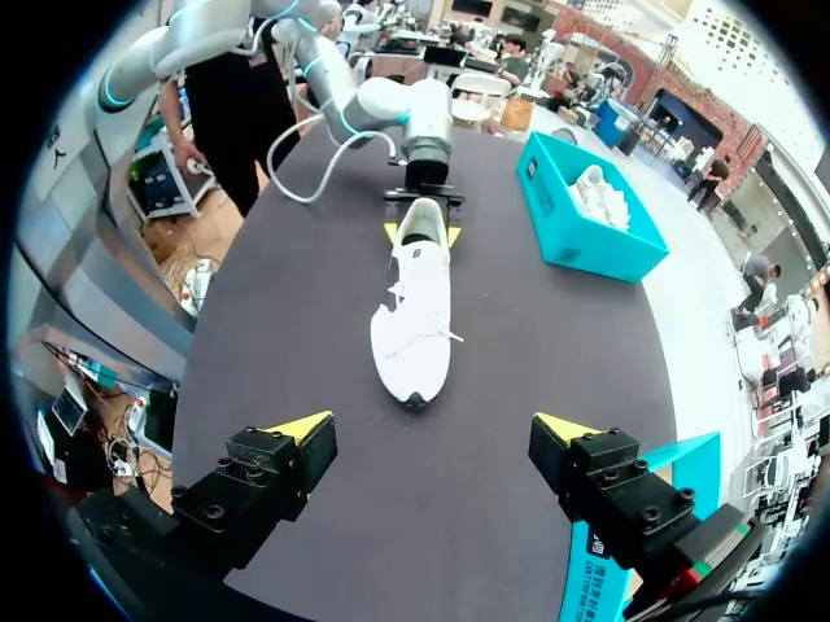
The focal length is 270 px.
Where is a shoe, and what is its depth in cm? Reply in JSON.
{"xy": [410, 323], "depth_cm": 33.3}
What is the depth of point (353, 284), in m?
0.43
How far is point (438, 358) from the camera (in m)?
0.34
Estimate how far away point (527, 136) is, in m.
2.06
